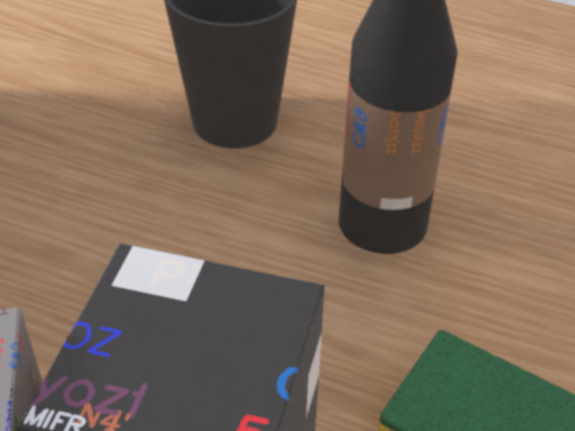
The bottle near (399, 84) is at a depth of 50 cm.
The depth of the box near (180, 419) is 27 cm.
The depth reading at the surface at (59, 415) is 27 cm.
